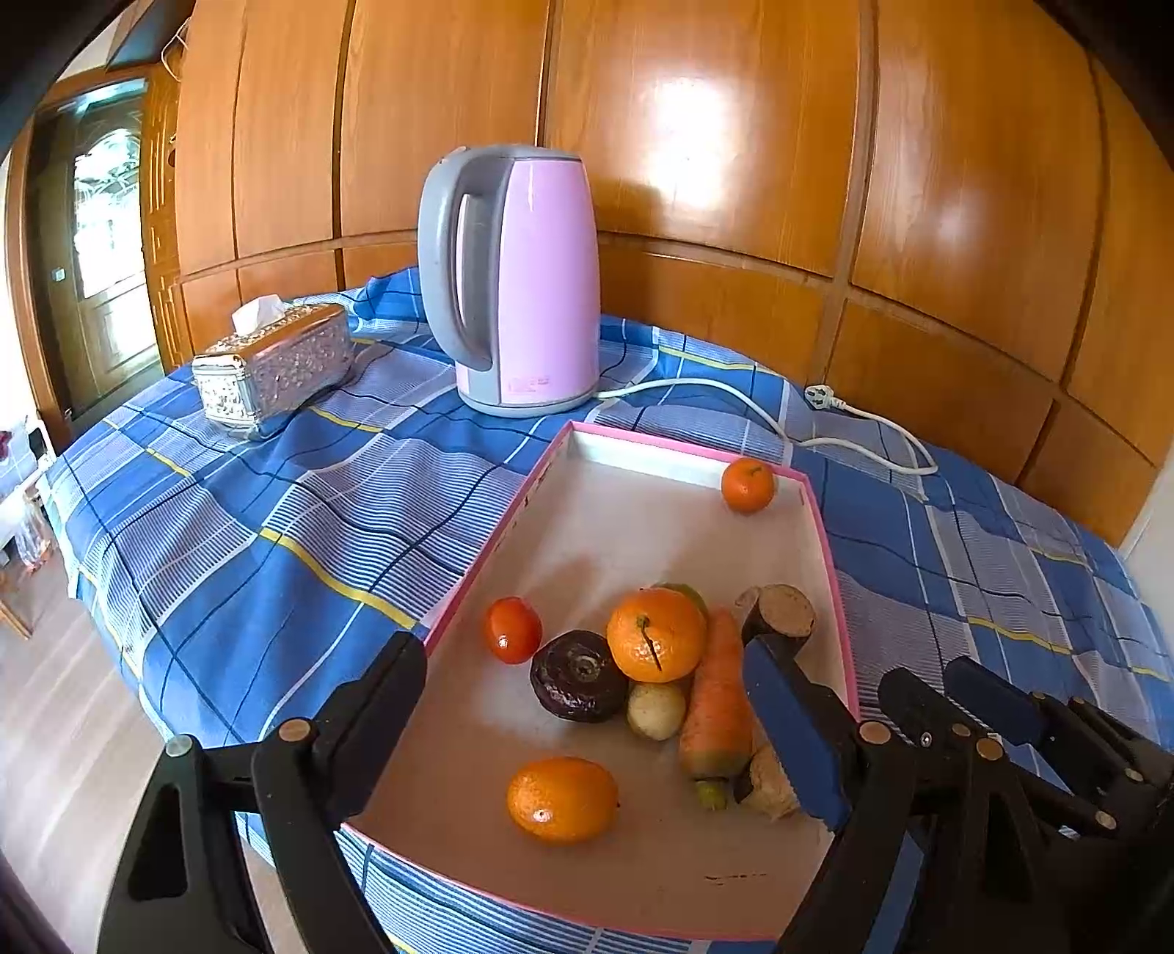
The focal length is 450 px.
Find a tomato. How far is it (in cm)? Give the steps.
Location: (513, 629)
Opposite edges: (488, 647), (535, 612)
Size in pixels = √((535 - 488)² + (647 - 612)²) = 59 px
True size ≈ 2.6 cm
Distance = focal length × true size / size in pixels = 450 × 2.6 / 59 = 19.8 cm
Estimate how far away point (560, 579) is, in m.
0.245
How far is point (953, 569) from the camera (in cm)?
28.6
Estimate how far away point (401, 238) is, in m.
0.555
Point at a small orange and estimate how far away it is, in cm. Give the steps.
Location: (748, 484)
Opposite edges: (749, 458), (749, 515)
Size in pixels = 515 - 458 = 57 px
True size ≈ 3.9 cm
Distance = focal length × true size / size in pixels = 450 × 3.9 / 57 = 30.8 cm
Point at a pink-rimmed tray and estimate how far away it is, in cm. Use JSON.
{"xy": [477, 580], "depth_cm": 21.3}
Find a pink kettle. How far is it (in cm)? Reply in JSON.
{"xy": [521, 279], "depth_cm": 32.0}
